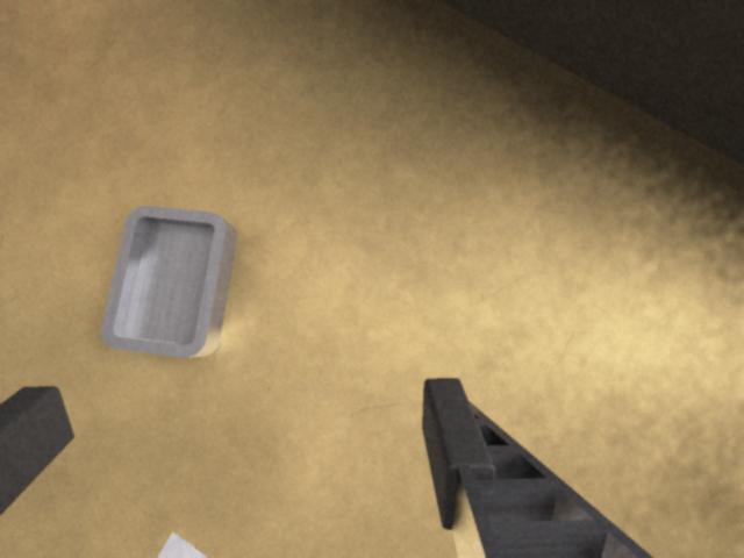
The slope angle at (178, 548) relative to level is 0 deg.
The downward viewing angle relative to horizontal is 80 deg.
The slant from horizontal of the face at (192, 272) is 0 deg.
